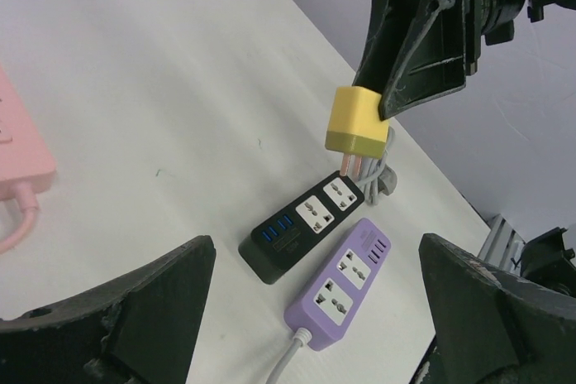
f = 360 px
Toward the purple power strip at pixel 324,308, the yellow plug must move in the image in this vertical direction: down.
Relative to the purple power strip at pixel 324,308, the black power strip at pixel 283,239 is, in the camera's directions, 3.8 cm to the left, 5.8 cm up and 1.6 cm forward.
